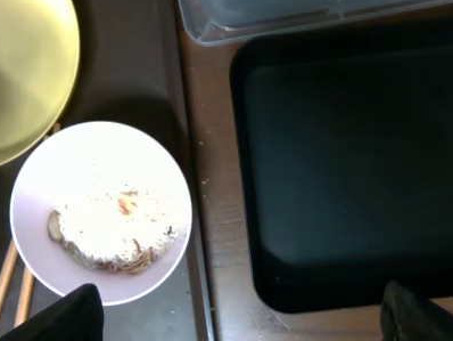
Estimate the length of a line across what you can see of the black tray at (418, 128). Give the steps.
True size ~ 20.2 cm
Edge pixels: (414, 24), (444, 295)
Size in the image = sqrt((444 - 414)**2 + (295 - 24)**2) = 273 px
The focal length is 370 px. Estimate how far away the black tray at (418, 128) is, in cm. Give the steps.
Depth = focal length * true size / size in the image = 370 * 20.2 / 273 = 27.4 cm
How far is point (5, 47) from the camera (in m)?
0.284
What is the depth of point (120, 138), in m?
0.251
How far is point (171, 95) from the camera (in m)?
0.286
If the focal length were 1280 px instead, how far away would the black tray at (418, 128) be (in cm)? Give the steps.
Depth = focal length * true size / size in the image = 1280 * 20.2 / 273 = 94.7 cm
